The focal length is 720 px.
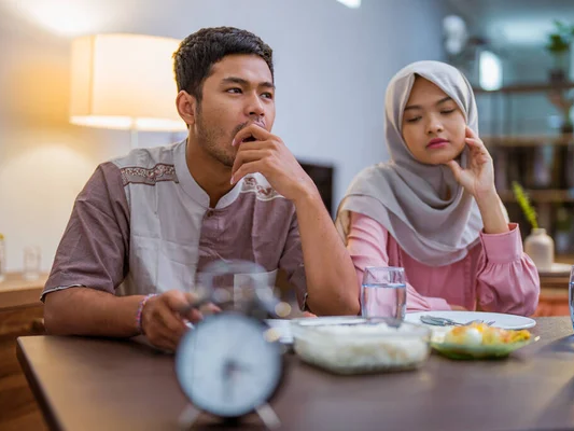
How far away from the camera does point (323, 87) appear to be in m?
4.99

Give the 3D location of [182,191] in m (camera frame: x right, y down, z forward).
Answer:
(-0.24, -0.05, 1.62)

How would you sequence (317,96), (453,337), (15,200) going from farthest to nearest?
(317,96), (15,200), (453,337)

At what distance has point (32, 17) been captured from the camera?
2744 millimetres

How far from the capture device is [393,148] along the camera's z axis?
6.98 ft

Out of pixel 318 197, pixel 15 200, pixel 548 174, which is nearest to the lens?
pixel 318 197

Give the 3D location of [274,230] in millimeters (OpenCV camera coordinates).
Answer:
(-30, 34, 1690)

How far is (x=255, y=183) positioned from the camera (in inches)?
68.5

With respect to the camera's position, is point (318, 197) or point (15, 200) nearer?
point (318, 197)

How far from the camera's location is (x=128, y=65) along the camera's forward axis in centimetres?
261

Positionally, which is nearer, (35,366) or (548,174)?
(35,366)

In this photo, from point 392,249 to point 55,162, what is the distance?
1.54 metres

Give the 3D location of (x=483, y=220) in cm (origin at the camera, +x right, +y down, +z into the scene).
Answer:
(50, 1, 184)

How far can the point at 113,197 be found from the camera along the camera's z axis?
152 centimetres

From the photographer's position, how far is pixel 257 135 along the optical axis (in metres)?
1.53

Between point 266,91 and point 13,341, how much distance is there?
1.08 meters

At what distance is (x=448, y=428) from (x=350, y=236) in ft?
3.82

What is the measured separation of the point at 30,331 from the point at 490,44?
23.8 ft

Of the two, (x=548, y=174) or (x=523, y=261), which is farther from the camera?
(x=548, y=174)

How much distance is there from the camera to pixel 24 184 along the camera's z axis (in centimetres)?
274

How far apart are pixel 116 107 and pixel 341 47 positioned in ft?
9.91

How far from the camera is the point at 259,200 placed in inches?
66.7

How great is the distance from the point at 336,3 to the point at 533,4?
3180 millimetres
